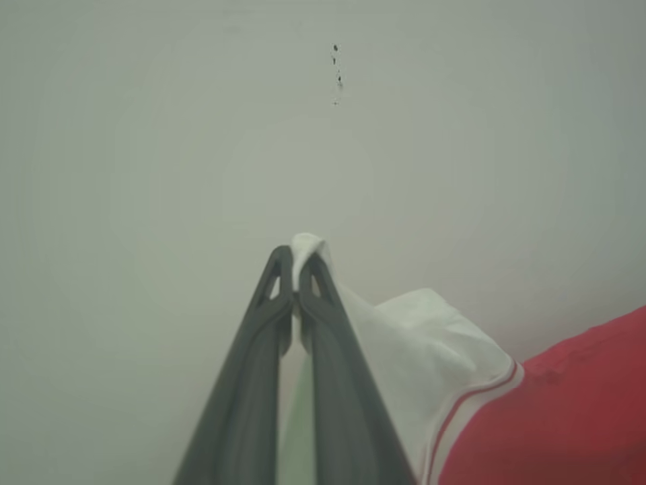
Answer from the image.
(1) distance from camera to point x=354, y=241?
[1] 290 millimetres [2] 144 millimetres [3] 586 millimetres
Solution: [1] 290 millimetres
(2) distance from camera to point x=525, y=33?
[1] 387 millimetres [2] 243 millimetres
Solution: [1] 387 millimetres
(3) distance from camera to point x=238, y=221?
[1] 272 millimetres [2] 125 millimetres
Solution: [1] 272 millimetres
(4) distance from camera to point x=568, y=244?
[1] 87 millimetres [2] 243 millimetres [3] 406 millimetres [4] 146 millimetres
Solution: [3] 406 millimetres
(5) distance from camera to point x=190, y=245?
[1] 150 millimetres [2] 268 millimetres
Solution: [2] 268 millimetres
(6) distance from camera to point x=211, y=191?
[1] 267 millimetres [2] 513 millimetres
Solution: [1] 267 millimetres
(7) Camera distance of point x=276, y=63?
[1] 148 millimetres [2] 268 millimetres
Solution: [2] 268 millimetres
